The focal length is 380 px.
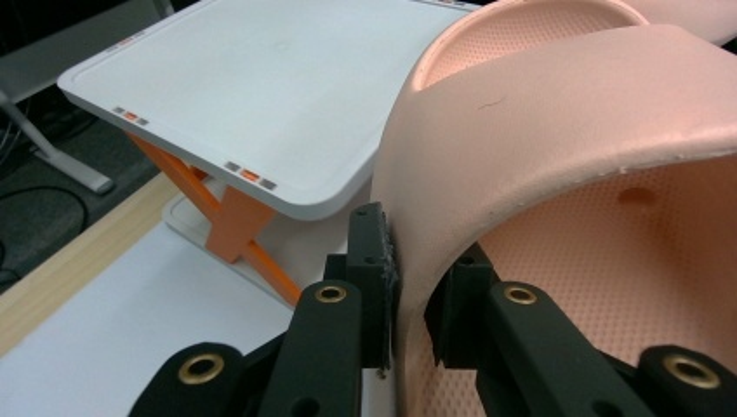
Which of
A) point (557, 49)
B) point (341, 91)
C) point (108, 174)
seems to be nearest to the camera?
point (557, 49)

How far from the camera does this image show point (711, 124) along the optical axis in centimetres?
6.5

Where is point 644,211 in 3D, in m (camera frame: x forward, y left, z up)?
(0.170, -0.125, -0.001)

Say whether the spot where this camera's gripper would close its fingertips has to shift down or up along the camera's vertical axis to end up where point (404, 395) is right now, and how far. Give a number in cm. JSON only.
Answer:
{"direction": "down", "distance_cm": 3.5}

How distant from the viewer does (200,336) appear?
0.33 m

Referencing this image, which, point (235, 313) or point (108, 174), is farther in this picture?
point (108, 174)

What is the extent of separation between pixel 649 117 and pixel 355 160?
14.5 cm

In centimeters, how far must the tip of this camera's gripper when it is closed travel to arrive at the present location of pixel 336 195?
8.0

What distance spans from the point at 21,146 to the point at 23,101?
0.19 metres

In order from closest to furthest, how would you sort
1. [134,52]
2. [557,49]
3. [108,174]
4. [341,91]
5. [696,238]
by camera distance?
1. [557,49]
2. [696,238]
3. [341,91]
4. [134,52]
5. [108,174]

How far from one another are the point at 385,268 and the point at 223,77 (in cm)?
24.3

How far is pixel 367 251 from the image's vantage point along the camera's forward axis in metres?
0.08

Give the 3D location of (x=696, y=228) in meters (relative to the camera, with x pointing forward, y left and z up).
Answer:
(0.155, -0.135, -0.008)

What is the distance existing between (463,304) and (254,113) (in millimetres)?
200

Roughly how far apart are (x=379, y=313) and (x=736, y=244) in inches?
5.31

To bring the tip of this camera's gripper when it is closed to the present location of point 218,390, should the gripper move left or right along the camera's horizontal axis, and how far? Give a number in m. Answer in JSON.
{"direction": "left", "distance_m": 0.031}

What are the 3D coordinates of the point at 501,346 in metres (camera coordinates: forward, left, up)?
(0.066, -0.023, -0.024)

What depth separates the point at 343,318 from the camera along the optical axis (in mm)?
66

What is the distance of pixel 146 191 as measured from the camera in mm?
474

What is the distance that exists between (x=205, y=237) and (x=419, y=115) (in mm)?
327

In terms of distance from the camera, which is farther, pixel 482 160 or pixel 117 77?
pixel 117 77

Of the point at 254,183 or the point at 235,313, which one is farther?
the point at 235,313

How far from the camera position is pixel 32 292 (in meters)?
0.39

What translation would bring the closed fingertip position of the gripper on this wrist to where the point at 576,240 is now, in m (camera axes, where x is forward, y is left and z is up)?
(0.058, -0.085, -0.007)

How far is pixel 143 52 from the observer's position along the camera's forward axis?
0.30 meters

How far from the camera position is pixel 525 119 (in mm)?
80

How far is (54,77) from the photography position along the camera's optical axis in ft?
4.81
